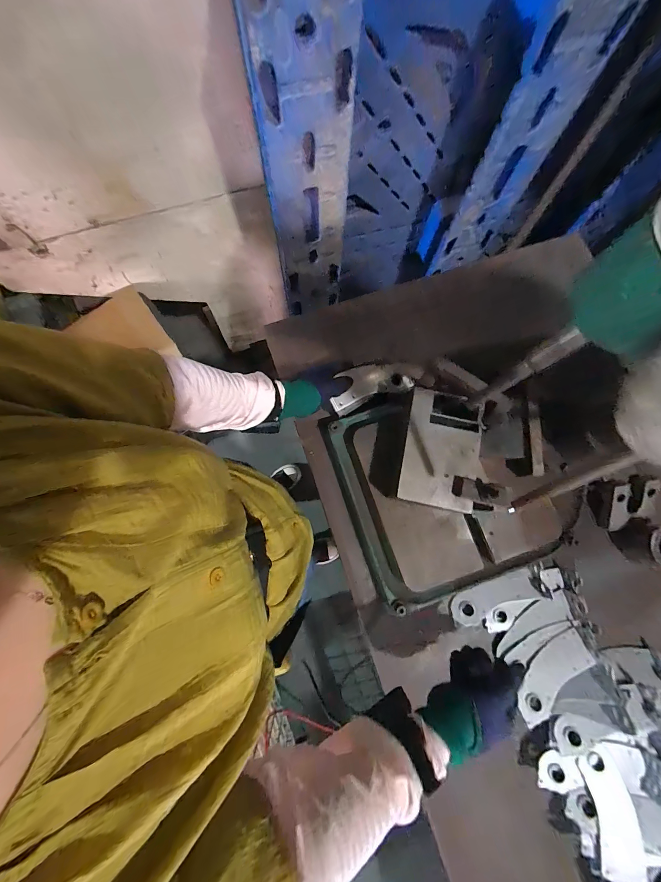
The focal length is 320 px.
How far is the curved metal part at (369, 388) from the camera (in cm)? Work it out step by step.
Edges: (330, 405), (422, 368)
Actual span ≈ 19.3 cm
Span in pixels = √((422 − 330)² + (405 − 368)²) = 99 px
Depth = focal length × actual span ÷ span in pixels = 320 × 19.3 ÷ 99 = 62.4 cm
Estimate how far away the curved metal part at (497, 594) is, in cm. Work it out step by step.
Edges: (452, 618), (535, 585)
Actual span ≈ 16.6 cm
Span in pixels = √((535 − 452)² + (618 − 585)²) = 89 px
Depth = focal length × actual span ÷ span in pixels = 320 × 16.6 ÷ 89 = 59.7 cm
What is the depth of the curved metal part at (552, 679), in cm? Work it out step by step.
Edges: (583, 640), (520, 713)
Actual span ≈ 16.8 cm
Span in pixels = √((583 − 520)² + (713 − 640)²) = 96 px
Depth = focal length × actual span ÷ span in pixels = 320 × 16.8 ÷ 96 = 56.0 cm
